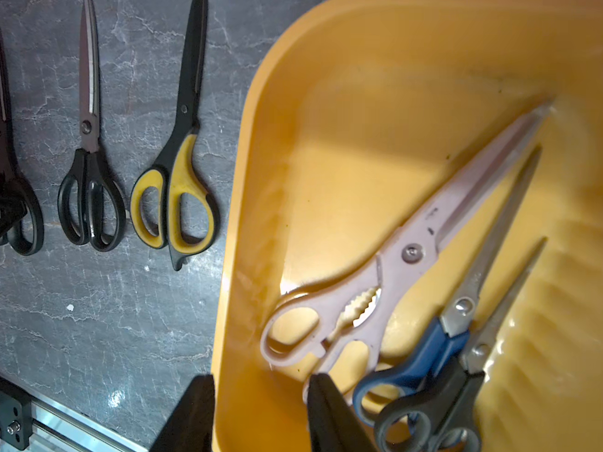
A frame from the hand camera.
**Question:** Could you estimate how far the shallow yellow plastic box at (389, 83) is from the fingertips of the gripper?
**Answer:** Distance from the fingertips to the shallow yellow plastic box at (389, 83): 6.2 in.

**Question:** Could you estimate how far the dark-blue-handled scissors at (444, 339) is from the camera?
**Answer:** The distance from the camera to the dark-blue-handled scissors at (444, 339) is 7.1 in.

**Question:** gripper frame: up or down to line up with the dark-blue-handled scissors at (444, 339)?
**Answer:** In the gripper frame, pointing straight at the dark-blue-handled scissors at (444, 339) requires the gripper to move down.

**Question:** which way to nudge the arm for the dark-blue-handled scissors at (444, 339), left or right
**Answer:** In the photo, the dark-blue-handled scissors at (444, 339) are found to the right of the gripper.

